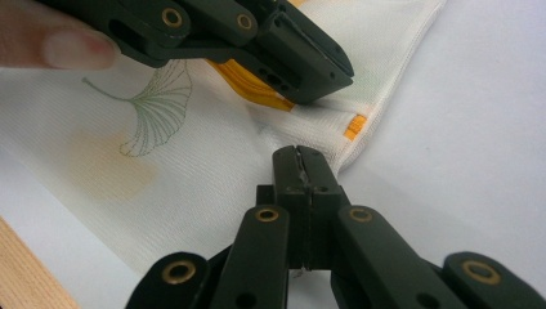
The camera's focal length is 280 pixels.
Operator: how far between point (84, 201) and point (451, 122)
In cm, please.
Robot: 16
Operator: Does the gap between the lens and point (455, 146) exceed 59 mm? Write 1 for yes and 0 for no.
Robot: 1
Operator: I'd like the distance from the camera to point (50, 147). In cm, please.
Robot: 13
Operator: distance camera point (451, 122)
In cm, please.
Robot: 11
